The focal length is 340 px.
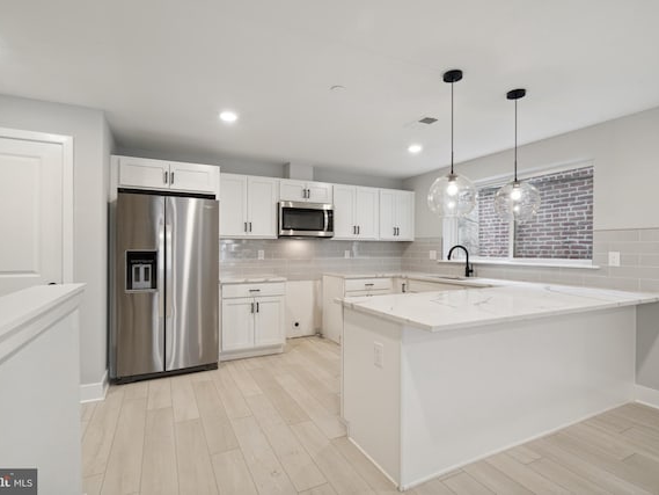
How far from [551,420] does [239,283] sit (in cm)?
300

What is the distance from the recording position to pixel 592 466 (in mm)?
1914

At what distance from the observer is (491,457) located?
1994mm

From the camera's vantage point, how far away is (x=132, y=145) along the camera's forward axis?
145 inches

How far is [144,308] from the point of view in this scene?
10.1ft

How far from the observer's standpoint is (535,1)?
155cm

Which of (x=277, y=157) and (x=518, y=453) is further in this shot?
(x=277, y=157)

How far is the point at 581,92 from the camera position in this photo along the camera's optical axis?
243 cm

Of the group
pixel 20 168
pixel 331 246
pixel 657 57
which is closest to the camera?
pixel 657 57

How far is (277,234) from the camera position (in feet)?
14.1

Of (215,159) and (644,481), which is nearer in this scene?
(644,481)

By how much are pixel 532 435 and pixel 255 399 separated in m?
2.00

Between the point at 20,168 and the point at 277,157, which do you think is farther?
the point at 277,157

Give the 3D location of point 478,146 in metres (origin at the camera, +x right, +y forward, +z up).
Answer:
(1.65, 3.72, 1.12)

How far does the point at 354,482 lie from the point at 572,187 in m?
3.36

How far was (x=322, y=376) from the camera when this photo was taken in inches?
127

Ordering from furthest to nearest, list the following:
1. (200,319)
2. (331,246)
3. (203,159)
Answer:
1. (331,246)
2. (203,159)
3. (200,319)

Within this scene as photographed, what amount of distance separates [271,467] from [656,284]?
3.15 meters

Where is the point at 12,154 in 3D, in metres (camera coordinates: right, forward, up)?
(-2.30, 2.42, 0.67)

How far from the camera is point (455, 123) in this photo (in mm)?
3057

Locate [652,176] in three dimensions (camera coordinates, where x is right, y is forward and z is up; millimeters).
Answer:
(2574, 2688, 564)

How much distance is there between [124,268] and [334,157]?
2617mm

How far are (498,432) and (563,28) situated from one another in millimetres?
2285
